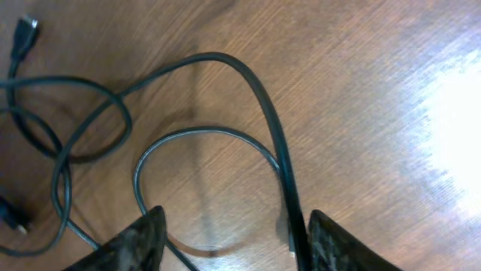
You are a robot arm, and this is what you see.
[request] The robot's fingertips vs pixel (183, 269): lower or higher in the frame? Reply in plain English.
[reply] In the frame, the robot's fingertips appear higher than pixel (183, 269).
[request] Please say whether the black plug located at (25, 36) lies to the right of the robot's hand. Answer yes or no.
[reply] No.
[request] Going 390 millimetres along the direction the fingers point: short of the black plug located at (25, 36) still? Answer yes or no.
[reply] No.
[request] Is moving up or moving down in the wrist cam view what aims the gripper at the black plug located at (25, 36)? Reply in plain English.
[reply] Up, in the image.
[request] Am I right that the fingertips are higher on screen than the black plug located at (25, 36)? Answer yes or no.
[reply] No.
